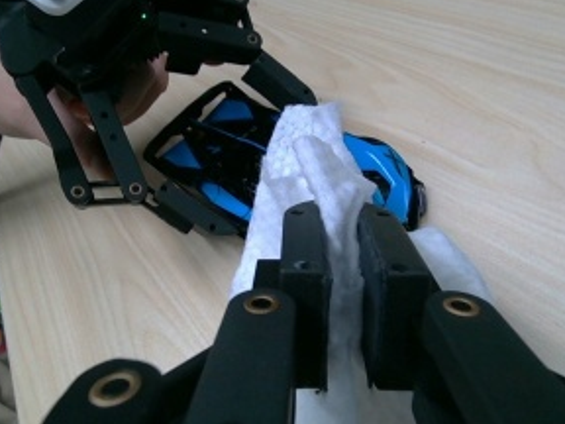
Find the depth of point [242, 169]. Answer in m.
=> roughly 0.21 meters
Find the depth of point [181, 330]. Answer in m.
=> roughly 0.19 meters
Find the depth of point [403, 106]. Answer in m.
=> roughly 0.23 meters
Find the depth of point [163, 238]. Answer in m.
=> roughly 0.24 meters
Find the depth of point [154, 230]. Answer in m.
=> roughly 0.24 meters
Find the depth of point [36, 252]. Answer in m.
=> roughly 0.27 meters
